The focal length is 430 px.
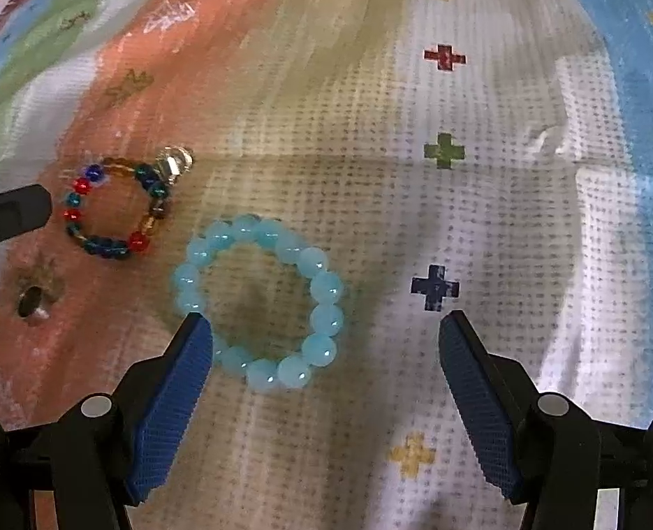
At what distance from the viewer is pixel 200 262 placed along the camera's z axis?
0.544 ft

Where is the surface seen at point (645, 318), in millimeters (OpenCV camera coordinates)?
(113, 22, 122)

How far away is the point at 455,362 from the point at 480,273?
48mm

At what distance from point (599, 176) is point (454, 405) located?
0.343 ft

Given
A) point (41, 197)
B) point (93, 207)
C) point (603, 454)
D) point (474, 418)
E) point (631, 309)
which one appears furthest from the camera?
point (93, 207)

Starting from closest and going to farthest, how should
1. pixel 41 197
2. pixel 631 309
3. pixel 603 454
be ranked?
pixel 603 454 < pixel 631 309 < pixel 41 197

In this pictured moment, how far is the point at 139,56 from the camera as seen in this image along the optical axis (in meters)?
0.24

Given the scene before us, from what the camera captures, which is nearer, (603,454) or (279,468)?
(603,454)

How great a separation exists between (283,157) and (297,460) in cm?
12.1

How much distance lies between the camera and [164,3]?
0.26 meters

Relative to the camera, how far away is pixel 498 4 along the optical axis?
0.19 m

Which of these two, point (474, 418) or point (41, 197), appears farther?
point (41, 197)

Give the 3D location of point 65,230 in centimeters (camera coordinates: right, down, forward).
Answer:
(-13.8, -1.5, 19.6)

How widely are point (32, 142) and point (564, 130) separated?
0.31 m

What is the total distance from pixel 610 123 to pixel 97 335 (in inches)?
9.52

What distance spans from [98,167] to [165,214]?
0.204 feet

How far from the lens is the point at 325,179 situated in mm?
170

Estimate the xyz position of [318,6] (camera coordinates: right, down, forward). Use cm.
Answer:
(-0.5, -15.3, 22.2)

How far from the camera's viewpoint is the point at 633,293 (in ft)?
0.41

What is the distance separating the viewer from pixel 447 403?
0.13m

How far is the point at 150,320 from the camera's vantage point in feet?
0.54

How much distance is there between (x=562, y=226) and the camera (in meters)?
0.14

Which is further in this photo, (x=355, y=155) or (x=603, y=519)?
(x=355, y=155)
